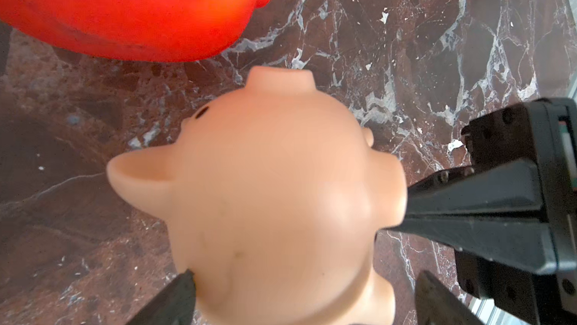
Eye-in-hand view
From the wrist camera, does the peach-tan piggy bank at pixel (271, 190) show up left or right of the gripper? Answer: left
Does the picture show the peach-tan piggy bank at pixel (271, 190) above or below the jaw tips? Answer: above
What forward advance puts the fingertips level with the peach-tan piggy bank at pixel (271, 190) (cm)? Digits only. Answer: 0.7
